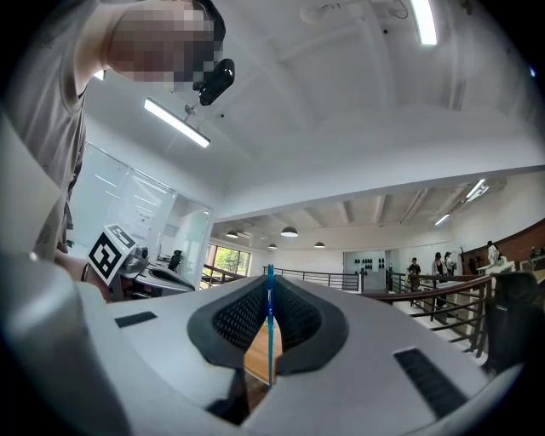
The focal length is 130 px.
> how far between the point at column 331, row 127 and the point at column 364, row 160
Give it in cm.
It's about 101.1 cm.
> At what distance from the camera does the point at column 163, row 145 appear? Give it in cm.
Approximately 220.5 cm.
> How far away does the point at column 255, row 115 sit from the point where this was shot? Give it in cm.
It's roughly 212.5 cm from the lens.
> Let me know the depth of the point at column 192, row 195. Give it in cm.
Roughly 265.1 cm from the viewpoint.
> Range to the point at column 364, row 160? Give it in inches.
Roughly 55.5 in.
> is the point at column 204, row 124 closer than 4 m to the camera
Yes.
